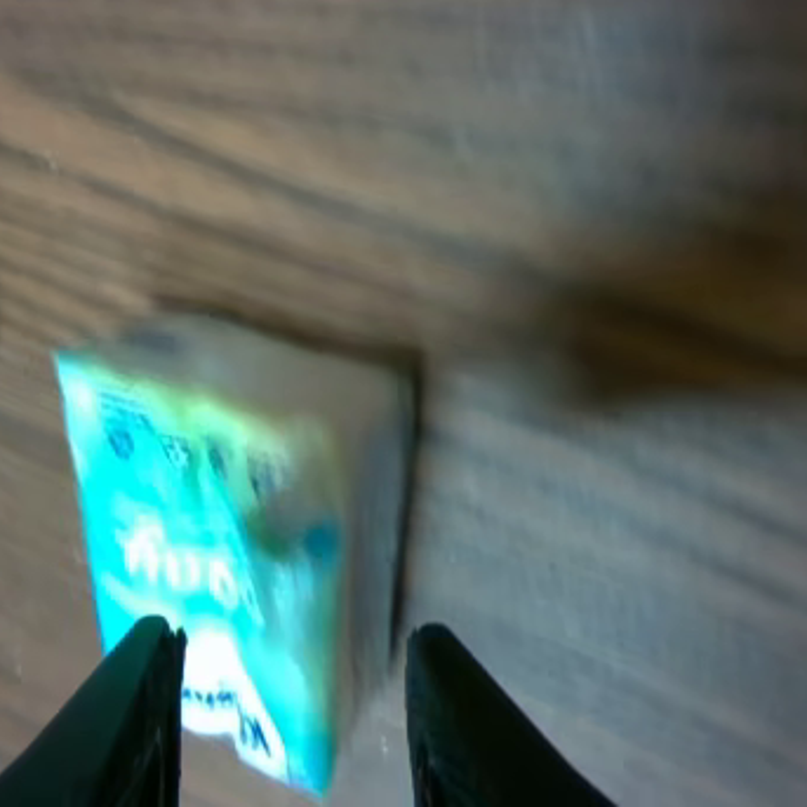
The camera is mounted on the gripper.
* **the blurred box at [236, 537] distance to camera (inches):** 4.3
